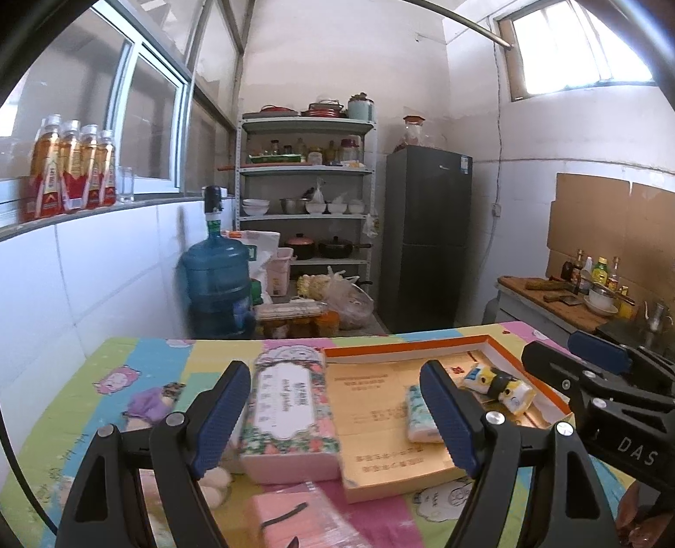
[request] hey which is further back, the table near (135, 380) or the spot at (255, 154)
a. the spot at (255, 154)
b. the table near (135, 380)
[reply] a.
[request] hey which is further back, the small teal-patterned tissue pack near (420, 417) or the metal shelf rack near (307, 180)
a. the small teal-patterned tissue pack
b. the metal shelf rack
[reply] b.
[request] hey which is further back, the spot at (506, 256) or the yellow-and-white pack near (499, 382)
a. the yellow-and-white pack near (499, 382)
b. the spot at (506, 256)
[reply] b.
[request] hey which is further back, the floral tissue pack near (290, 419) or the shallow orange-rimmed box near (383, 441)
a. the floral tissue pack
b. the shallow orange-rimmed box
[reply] b.
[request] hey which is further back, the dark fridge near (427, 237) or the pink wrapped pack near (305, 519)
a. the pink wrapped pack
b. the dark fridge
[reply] b.
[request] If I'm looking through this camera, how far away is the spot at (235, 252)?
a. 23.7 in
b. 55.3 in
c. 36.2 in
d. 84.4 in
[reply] c.
